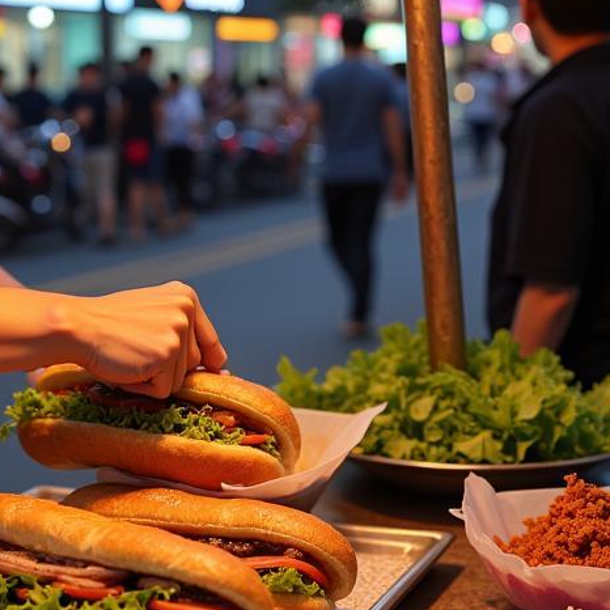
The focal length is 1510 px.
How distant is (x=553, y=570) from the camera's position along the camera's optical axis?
2164mm

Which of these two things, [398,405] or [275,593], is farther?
[398,405]

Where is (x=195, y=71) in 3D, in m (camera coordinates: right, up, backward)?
(-2.68, 5.72, -36.83)

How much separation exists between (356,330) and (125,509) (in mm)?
9346

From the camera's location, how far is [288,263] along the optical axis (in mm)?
15570

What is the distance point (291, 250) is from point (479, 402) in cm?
1378

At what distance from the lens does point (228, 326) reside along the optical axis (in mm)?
11679

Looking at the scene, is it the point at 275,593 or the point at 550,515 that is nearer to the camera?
the point at 275,593

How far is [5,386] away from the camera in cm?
979

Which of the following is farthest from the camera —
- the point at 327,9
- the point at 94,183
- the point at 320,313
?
the point at 327,9

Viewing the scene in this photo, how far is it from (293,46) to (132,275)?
102 ft

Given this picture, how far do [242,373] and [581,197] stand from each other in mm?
6002

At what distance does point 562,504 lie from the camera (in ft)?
7.85

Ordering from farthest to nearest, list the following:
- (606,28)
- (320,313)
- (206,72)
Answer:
(206,72) → (320,313) → (606,28)

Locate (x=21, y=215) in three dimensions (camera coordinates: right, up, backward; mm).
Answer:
(-2980, 945, -15695)

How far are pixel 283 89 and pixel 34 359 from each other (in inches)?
1097

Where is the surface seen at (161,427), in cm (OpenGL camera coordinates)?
(-22, -19, -232)

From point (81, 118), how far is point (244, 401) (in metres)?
15.6

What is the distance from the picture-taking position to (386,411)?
3.03 metres

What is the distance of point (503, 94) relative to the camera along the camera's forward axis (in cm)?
3042

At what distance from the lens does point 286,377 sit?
3.20 m

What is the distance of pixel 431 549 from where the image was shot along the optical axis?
253cm

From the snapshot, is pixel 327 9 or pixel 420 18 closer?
pixel 420 18
